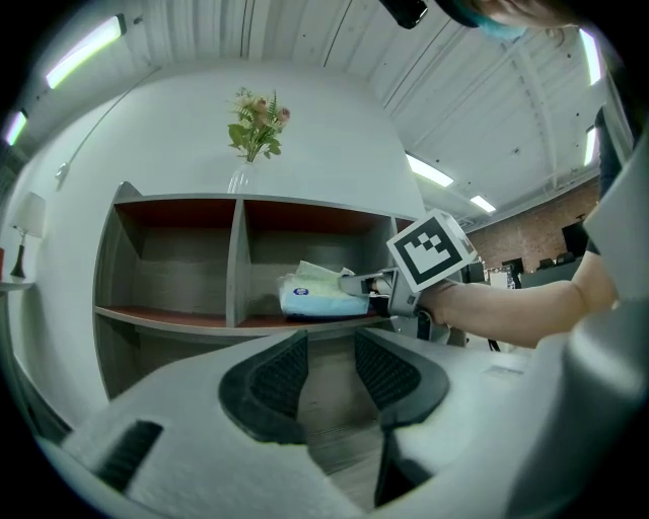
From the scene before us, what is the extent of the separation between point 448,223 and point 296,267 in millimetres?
309

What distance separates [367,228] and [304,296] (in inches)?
9.44

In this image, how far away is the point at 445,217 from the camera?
130 millimetres

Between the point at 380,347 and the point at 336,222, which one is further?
the point at 336,222

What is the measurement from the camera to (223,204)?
0.767 ft

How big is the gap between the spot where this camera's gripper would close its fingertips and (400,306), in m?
0.089

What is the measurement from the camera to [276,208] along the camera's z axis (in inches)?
10.65

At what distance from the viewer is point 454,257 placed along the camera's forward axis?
0.391 ft

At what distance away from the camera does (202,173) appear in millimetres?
332

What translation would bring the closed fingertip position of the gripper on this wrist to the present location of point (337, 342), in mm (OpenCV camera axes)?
(15, 152, 237)

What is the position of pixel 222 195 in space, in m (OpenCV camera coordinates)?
(-0.178, -0.108, 0.220)

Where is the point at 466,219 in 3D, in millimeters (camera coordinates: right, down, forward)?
(4038, -1130, 3471)

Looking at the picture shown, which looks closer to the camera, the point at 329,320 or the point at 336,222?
the point at 329,320

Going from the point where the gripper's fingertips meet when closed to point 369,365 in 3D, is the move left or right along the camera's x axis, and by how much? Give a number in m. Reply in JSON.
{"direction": "right", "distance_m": 0.022}

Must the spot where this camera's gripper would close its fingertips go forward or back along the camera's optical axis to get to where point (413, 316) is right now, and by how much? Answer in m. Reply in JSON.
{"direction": "forward", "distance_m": 0.043}

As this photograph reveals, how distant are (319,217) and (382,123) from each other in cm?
85.6

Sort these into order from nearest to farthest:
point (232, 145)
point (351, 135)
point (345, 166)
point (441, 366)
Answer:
point (441, 366), point (232, 145), point (345, 166), point (351, 135)

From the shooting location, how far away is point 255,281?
1.063ft

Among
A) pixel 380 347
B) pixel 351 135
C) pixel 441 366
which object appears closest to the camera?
pixel 441 366

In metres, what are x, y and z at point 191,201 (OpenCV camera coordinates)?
(-0.241, -0.101, 0.209)

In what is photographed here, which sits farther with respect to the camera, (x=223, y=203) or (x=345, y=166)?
(x=345, y=166)

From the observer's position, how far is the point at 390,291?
0.167m

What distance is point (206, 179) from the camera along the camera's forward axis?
33.2 centimetres

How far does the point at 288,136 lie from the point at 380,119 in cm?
65.1

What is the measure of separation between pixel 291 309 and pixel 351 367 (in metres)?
0.258

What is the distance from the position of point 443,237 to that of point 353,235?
0.982 ft

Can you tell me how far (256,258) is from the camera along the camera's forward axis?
33.5 centimetres
